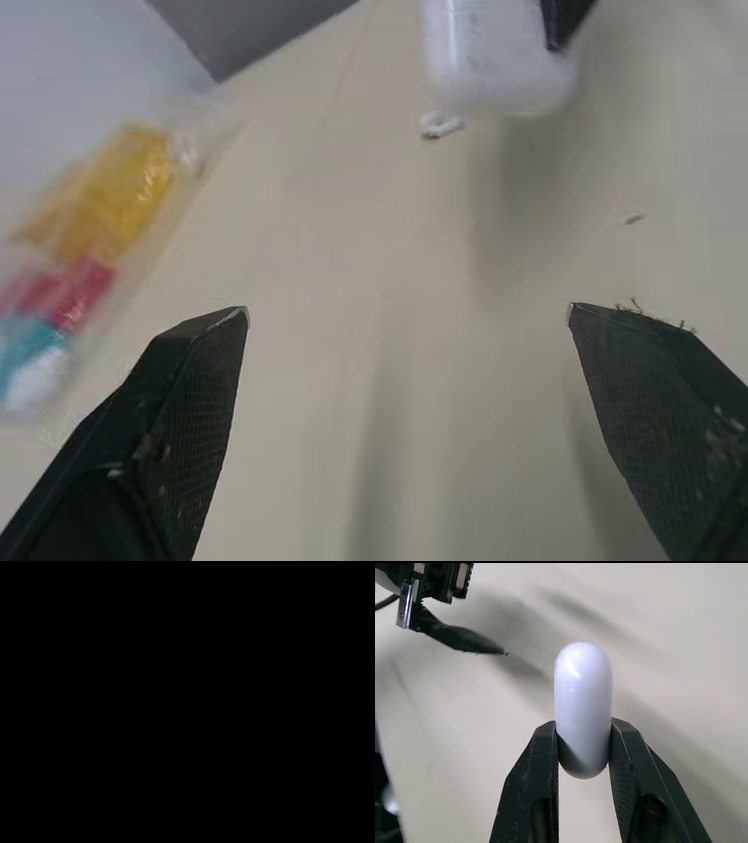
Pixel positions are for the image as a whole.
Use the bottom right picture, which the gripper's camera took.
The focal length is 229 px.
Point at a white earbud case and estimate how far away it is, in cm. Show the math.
Pixel: (584, 696)
Edge pixels: (554, 710), (611, 710)
Size in the image = 611 - 554 = 57 px
True size: about 2.0 cm
Depth = focal length * true size / size in the image = 229 * 2.0 / 57 = 8.0 cm
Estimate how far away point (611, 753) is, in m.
0.083
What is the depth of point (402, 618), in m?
0.154
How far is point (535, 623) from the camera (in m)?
0.245
